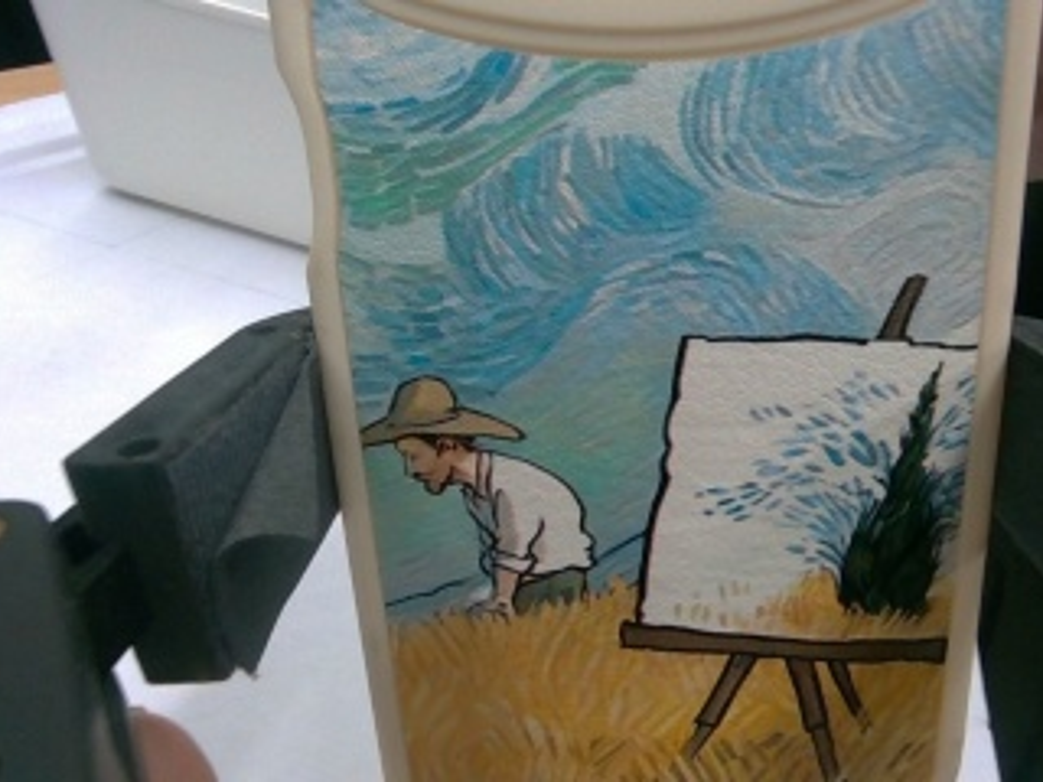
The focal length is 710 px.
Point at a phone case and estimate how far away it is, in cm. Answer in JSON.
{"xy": [666, 203], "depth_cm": 7.2}
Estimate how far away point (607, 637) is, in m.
0.08
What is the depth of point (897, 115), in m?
0.07
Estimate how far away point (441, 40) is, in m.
0.07
